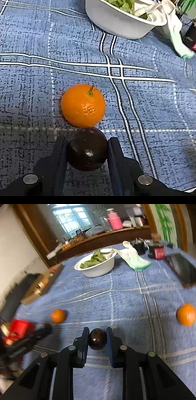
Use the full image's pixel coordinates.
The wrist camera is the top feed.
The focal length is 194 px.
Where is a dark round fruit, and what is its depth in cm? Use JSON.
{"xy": [87, 149], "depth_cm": 10.6}
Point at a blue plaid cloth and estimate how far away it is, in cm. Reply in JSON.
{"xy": [13, 51], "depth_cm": 19.5}
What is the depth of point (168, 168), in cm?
16.2
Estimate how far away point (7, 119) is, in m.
0.14
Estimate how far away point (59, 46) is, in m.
0.22
